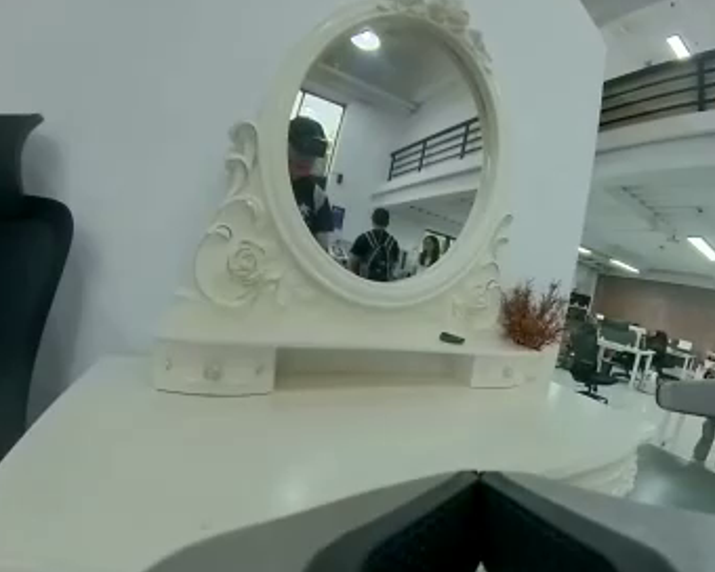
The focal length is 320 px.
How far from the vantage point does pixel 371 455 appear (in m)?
0.35

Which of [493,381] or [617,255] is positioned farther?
[617,255]

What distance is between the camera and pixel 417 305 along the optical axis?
0.70 meters

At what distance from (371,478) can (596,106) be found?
1322 mm

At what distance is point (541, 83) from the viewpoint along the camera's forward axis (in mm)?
742

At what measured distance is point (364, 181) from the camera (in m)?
0.67

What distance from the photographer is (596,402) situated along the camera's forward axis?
22.59 inches

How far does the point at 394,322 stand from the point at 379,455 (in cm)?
35.9

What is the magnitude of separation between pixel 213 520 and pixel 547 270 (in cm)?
94.8

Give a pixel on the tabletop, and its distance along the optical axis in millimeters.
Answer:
[215, 448], 333 millimeters

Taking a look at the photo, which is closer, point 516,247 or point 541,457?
point 541,457

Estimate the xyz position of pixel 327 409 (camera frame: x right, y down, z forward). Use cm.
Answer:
(-5.2, 18.2, 47.2)

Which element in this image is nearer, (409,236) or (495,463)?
(495,463)

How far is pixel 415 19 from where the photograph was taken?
23.75 inches

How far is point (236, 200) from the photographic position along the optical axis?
22.59 inches

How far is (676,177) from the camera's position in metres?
1.87

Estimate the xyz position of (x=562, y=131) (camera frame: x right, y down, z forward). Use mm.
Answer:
(595, -507, 799)

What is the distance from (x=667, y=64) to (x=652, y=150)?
3.676ft
